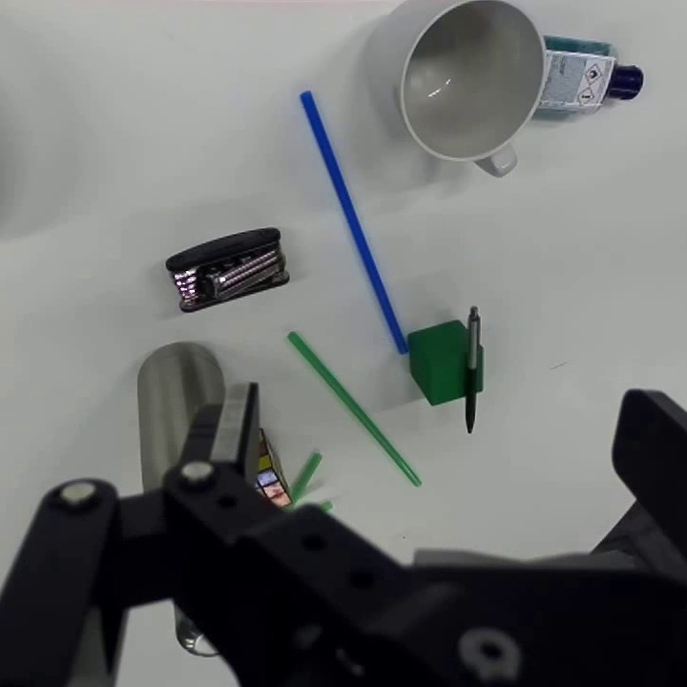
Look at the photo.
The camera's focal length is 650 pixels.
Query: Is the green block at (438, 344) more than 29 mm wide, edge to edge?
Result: yes
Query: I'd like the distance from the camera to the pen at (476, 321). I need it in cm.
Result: The camera is 52.5 cm from the pen at (476, 321).
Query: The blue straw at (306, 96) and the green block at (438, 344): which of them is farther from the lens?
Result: It's the green block.
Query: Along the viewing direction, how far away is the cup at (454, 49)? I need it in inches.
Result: Depth: 17.7 in.
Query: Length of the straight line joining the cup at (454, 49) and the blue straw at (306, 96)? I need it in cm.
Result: Approximately 10.7 cm.
